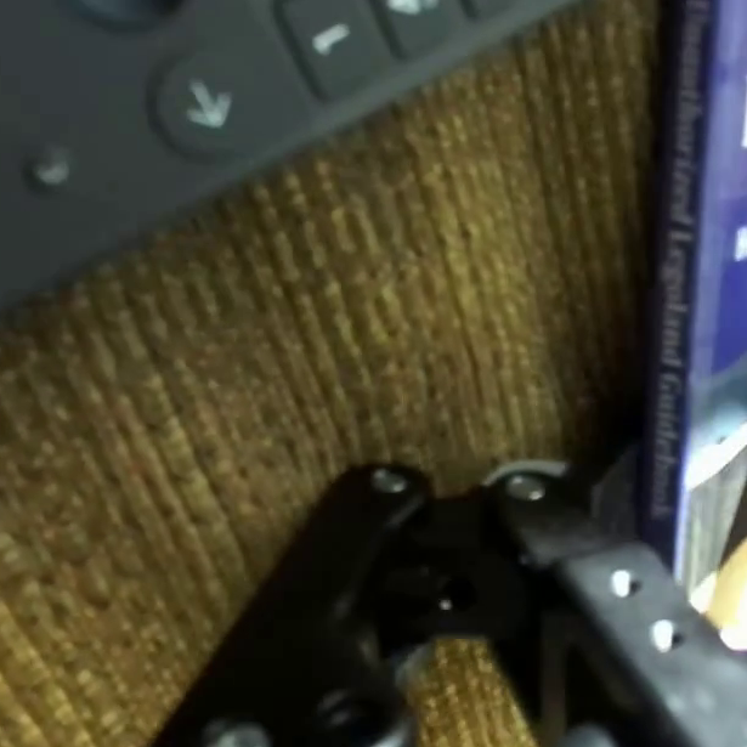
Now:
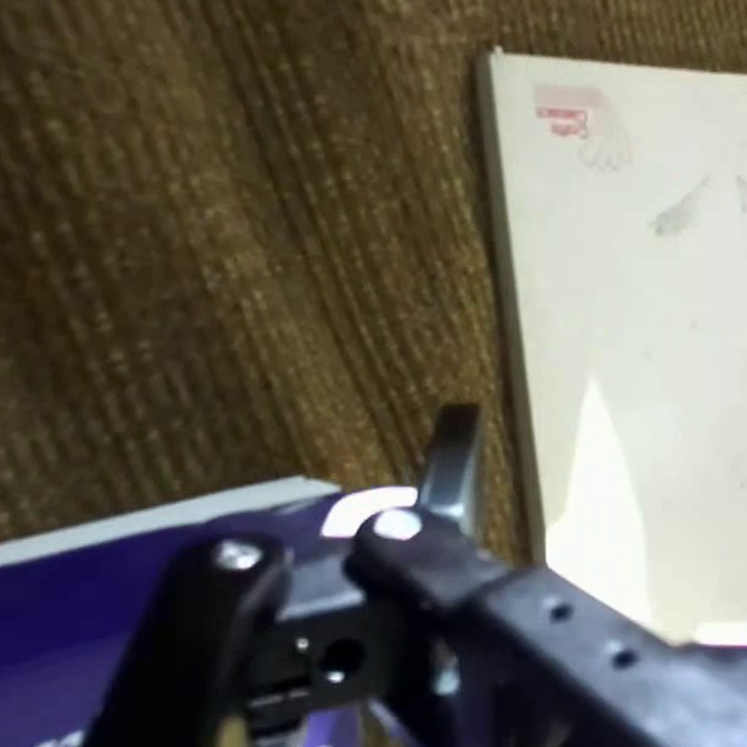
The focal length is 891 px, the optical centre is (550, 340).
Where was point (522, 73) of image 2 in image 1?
out of view
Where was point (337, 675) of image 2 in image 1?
on the gripper
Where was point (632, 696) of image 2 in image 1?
on the gripper
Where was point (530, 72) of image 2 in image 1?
out of view
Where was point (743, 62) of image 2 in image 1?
out of view
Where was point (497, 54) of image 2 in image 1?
out of view
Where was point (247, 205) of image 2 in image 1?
hidden
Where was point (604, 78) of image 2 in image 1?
out of view
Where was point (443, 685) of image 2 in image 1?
on the gripper
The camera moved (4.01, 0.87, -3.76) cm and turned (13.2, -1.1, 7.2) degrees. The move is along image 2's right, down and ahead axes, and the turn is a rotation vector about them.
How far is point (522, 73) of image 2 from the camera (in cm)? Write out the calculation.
In image 1: out of view, so can't triangulate
Depth by eye ≈ 19.2 cm
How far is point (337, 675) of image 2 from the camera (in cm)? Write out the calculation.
In image 1: it moves with the camera, so can't triangulate
Depth by eye ≈ 11.5 cm
